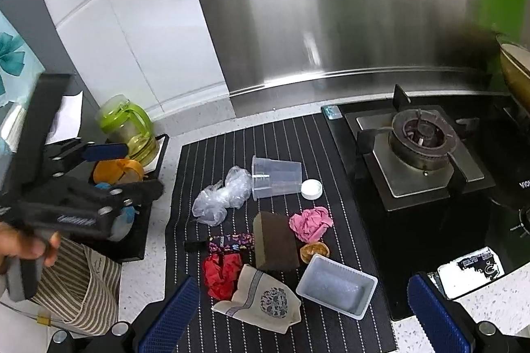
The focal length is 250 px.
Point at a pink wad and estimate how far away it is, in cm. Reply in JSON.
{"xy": [312, 224], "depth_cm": 29.8}
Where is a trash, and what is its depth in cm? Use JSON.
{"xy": [210, 207], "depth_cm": 35.4}
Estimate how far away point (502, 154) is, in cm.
37.7
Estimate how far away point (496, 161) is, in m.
0.37
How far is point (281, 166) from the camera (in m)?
0.35
